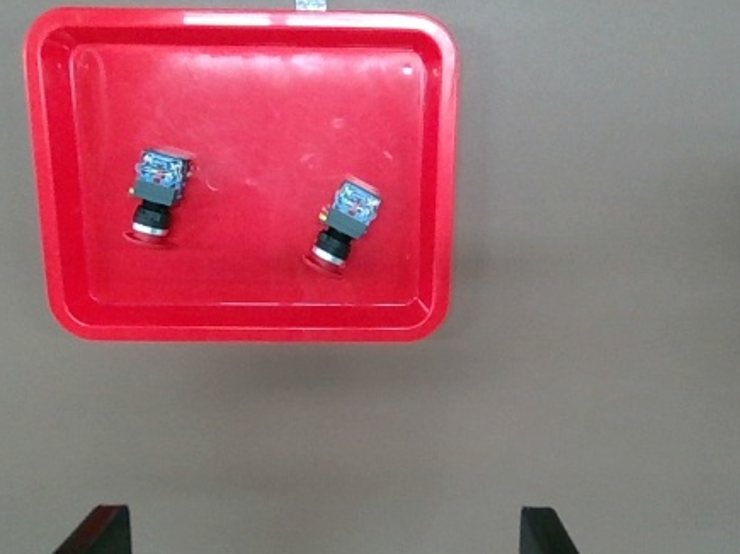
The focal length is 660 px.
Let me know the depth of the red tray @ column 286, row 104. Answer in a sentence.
The scene depth at the red tray @ column 286, row 104 is 0.537 m.
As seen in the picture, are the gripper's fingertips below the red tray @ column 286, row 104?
Yes.
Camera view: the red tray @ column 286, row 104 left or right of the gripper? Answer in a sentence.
Measured against the claw, the red tray @ column 286, row 104 lies left.
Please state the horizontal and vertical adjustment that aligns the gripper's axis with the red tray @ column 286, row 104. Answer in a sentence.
The alignment correction needed for the red tray @ column 286, row 104 in the tool frame is 0.058 m left and 0.166 m up.
